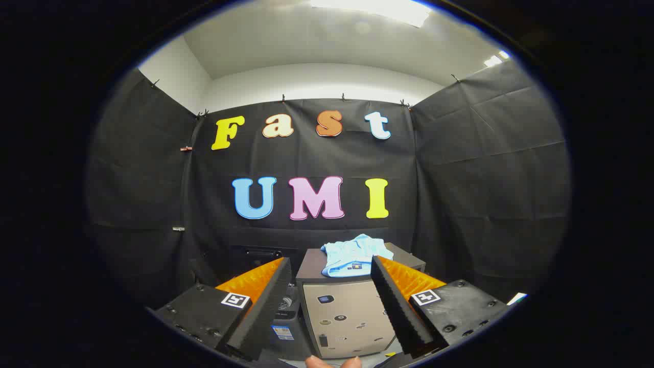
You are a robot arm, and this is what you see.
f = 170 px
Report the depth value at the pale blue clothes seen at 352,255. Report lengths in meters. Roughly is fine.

0.52 m.

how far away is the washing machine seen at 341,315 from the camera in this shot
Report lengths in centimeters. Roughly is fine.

39 cm.

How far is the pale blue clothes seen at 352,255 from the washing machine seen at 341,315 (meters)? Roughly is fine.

0.25 m.

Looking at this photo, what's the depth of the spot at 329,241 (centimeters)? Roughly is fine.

103 cm.

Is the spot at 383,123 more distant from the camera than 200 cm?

No.

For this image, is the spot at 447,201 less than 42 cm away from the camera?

No.

